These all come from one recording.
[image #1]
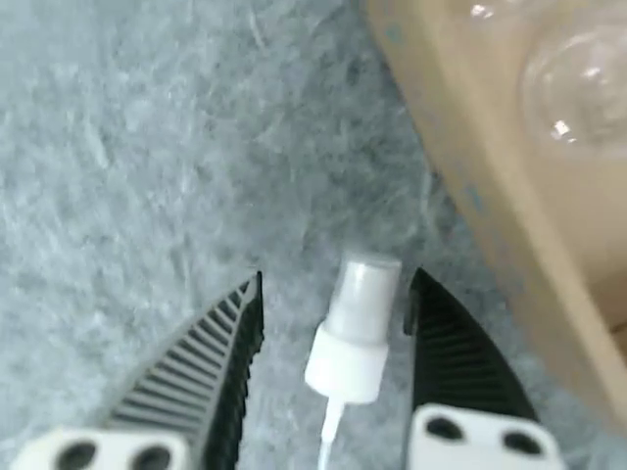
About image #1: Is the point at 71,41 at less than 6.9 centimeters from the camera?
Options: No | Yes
No
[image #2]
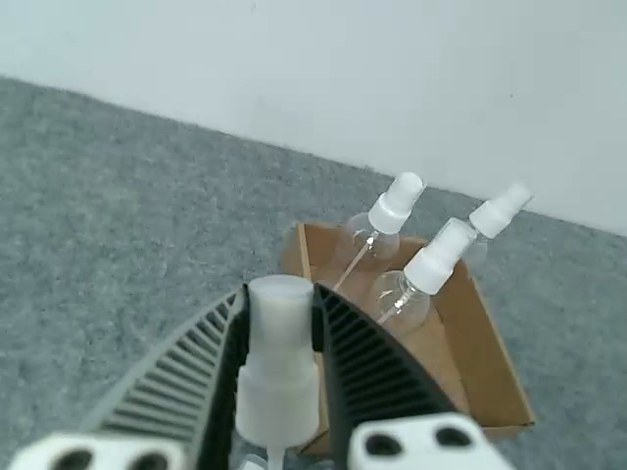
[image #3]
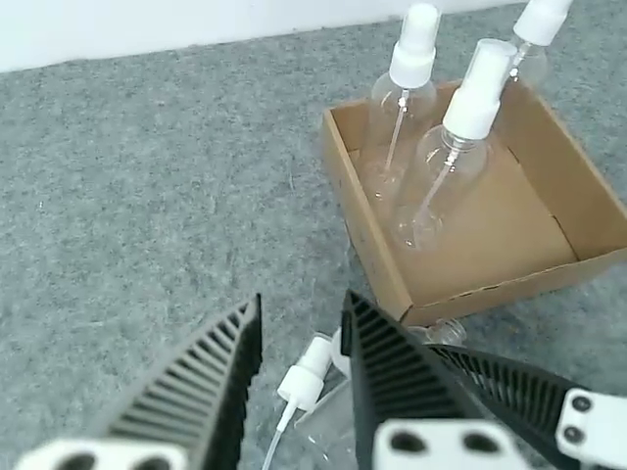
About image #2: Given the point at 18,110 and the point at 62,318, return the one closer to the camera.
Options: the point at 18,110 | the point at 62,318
the point at 62,318
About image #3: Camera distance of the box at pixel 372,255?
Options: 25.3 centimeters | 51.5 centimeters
25.3 centimeters
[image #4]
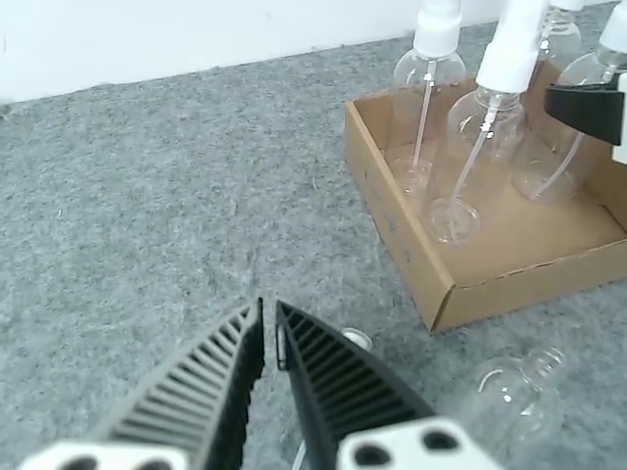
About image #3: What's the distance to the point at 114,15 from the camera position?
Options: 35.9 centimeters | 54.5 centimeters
35.9 centimeters
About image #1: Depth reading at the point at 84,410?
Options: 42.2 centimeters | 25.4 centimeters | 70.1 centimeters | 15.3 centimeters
15.3 centimeters
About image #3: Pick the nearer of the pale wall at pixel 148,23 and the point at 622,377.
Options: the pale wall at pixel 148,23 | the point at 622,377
the point at 622,377
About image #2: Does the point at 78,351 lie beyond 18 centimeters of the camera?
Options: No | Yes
Yes
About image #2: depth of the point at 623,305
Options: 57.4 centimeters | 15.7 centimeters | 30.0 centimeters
57.4 centimeters
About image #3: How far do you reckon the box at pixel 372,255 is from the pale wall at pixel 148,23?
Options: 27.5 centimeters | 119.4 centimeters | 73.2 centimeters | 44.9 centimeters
27.5 centimeters
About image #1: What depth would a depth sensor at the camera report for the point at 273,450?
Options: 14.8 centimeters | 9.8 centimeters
14.8 centimeters
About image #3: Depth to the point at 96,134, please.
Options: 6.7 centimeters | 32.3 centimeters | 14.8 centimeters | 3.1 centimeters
32.3 centimeters
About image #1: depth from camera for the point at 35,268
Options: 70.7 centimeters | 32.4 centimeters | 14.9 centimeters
14.9 centimeters
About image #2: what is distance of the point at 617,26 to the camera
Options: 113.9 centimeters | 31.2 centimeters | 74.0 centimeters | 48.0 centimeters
48.0 centimeters
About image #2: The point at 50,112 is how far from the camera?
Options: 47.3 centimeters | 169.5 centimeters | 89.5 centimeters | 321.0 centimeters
47.3 centimeters
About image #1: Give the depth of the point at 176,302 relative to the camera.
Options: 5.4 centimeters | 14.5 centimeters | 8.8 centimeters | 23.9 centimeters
14.5 centimeters
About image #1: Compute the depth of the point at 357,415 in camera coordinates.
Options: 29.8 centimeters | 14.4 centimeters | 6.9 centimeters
14.4 centimeters
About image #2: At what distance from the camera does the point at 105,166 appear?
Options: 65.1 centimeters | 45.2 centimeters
45.2 centimeters
